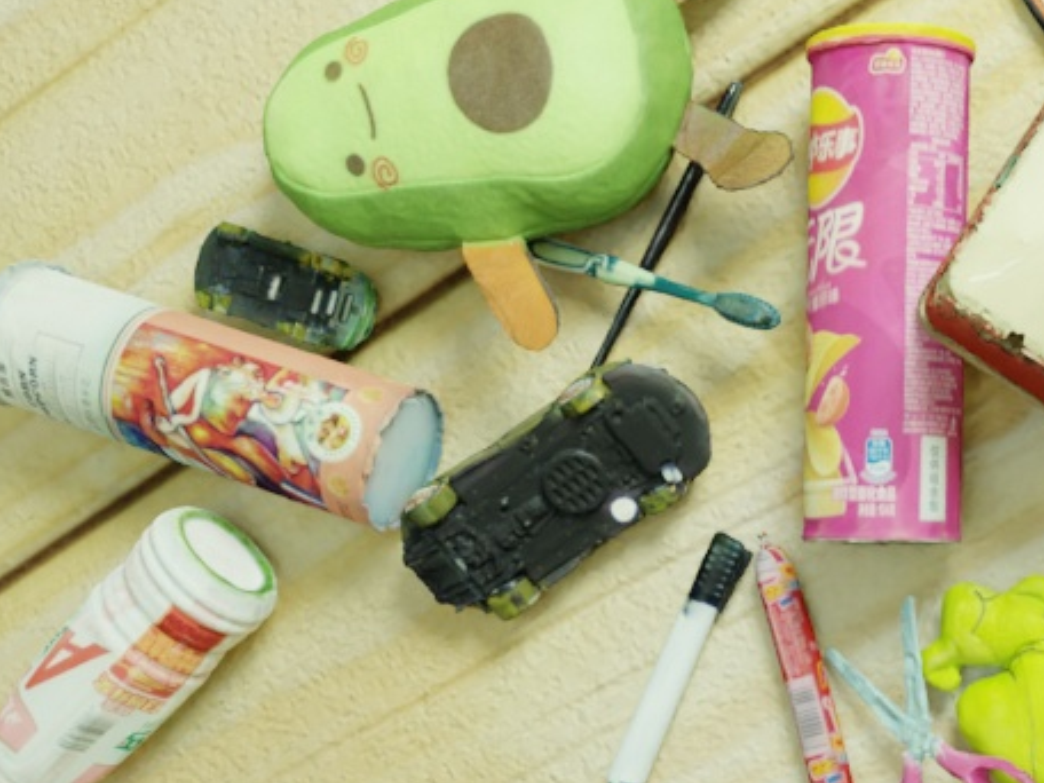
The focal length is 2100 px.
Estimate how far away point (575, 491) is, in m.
0.92
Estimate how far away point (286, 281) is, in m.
0.96
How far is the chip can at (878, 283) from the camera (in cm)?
88.5
